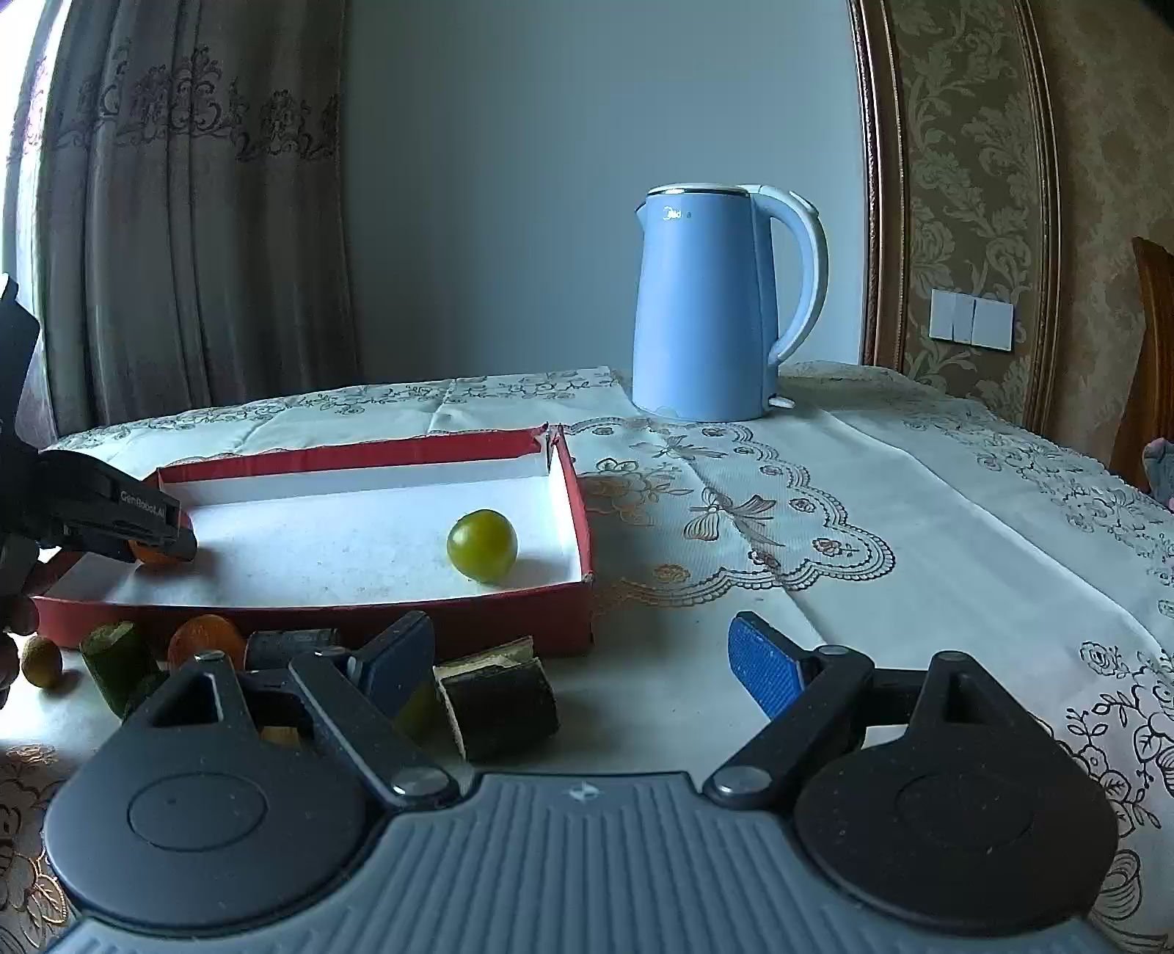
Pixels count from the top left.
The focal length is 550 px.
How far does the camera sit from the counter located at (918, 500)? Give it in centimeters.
33.5 centimeters
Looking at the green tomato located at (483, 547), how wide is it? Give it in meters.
0.034 meters
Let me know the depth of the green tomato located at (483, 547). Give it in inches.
9.8 inches
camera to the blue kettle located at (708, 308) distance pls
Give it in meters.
0.473 meters
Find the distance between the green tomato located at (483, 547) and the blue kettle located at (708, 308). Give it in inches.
13.2 inches
